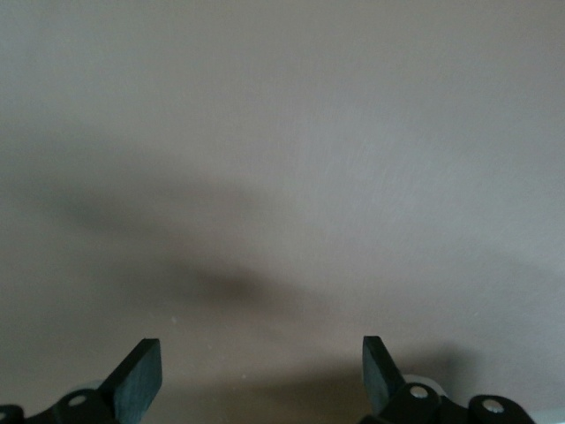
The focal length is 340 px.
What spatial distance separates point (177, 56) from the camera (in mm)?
212

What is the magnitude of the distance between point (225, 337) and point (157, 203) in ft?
0.34

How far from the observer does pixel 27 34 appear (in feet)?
0.67

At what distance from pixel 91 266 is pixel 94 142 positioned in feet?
0.26

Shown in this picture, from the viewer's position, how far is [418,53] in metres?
0.23

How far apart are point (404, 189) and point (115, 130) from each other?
0.19 meters

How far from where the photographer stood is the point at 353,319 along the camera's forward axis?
245 mm

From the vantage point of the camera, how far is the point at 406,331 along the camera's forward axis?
250 mm

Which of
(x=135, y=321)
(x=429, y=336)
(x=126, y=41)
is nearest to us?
(x=126, y=41)

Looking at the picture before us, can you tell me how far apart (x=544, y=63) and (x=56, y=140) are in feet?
1.07

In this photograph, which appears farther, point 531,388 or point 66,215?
point 531,388

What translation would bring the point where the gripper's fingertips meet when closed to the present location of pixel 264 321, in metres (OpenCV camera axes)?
(-0.004, 0.011, 0.075)

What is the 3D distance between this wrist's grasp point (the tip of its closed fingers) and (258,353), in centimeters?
8.6

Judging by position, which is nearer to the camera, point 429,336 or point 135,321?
point 135,321

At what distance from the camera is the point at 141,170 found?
0.22m

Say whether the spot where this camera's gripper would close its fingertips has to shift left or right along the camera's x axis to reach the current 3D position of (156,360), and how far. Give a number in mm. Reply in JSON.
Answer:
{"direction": "left", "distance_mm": 45}

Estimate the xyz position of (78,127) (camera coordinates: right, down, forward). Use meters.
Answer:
(-0.130, -0.055, 0.212)

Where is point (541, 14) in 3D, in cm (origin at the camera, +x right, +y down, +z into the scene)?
(17.2, -13.5, 22.9)

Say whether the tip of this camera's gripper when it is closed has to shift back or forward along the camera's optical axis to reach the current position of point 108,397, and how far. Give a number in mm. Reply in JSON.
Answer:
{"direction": "back", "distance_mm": 53}

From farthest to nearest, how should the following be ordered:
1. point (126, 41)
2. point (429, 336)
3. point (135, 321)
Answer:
point (429, 336) → point (135, 321) → point (126, 41)

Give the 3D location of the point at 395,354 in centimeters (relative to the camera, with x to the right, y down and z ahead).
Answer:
(8.1, 10.2, 25.1)

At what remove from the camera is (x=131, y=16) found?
0.21 meters

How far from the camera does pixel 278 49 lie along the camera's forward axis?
217 mm

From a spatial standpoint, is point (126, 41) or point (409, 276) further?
point (409, 276)

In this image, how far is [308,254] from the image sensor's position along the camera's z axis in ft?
0.77

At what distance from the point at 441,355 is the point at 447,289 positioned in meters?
0.05

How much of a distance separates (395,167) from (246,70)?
11.7 centimetres
